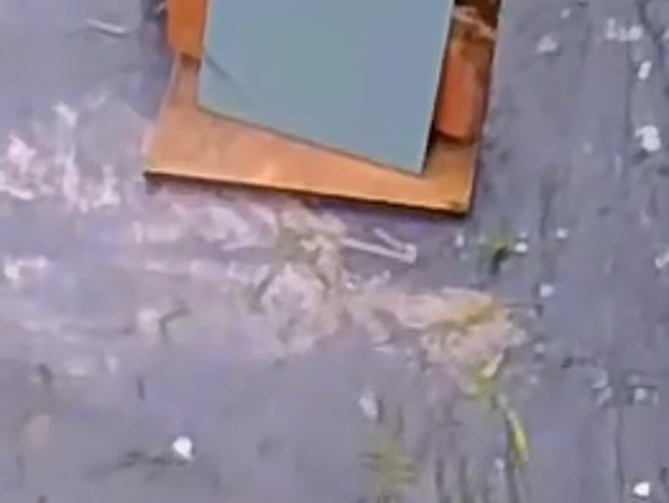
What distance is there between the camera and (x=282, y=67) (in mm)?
1761

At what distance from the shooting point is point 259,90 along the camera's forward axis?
177.3 cm

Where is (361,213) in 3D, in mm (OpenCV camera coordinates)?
(32, -46, 1789)

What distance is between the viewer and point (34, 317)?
67.14 inches

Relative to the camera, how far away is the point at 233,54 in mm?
1765

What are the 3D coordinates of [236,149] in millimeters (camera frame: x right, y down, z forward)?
(-118, -122, 1795)

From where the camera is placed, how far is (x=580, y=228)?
1774 millimetres

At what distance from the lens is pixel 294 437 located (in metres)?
1.633

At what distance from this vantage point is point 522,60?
192.0 centimetres

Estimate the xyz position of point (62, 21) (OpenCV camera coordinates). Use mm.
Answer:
(-351, -297, 1928)

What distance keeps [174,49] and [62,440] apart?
49.7 cm

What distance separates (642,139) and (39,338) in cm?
76.4

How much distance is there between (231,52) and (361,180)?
21.6 centimetres

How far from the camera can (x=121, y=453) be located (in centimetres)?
163.8

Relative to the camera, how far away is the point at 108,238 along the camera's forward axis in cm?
175.7

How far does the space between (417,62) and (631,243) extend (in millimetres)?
327

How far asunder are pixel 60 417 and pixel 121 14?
0.566 m

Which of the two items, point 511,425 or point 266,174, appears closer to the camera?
point 511,425

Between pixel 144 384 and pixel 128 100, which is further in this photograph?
pixel 128 100

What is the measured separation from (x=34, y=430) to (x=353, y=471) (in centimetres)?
35.2

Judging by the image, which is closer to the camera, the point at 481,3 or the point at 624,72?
the point at 481,3
